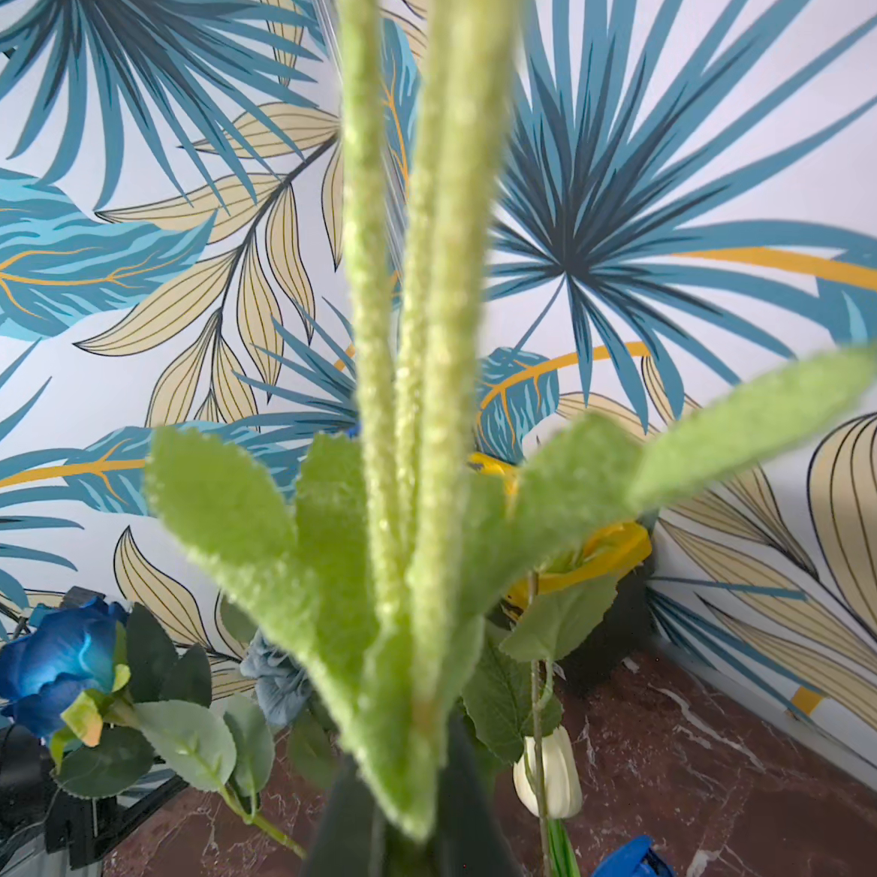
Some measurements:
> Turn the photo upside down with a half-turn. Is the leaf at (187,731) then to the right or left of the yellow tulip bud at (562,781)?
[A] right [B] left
A
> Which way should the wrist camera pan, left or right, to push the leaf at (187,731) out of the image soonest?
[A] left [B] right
B
